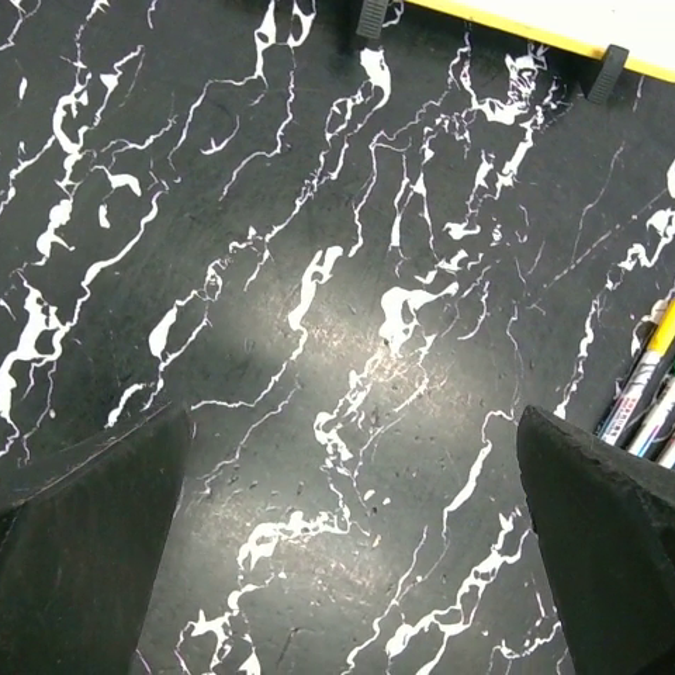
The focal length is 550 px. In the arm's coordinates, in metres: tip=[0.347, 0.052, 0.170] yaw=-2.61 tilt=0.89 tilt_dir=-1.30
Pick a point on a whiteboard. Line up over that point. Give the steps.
Whiteboard: at (671, 38)
Where the gripper would land: (267, 369)
Offset right in the picture ≈ 0.230 m
Offset up in the picture ≈ 0.195 m
Picture right, in the arm's axes = (cos(yaw), sin(yaw)) = (cos(-2.61), sin(-2.61)) = (-0.862, -0.507)
Picture up, in the arm's axes = (-sin(yaw), cos(yaw)) = (0.507, -0.862)
Move = offset right × picture right + offset up × picture up = 0.230 × (-0.862, -0.507) + 0.195 × (0.507, -0.862) = (-0.099, -0.285) m
New position = tip + move = (0.347, 0.052) + (-0.099, -0.285) = (0.248, -0.233) m
Length of the move = √((-0.099)² + (-0.285)²) = 0.302 m
Lined up to begin with (within 0.02 m)? 0.302 ≥ 0.02, so no
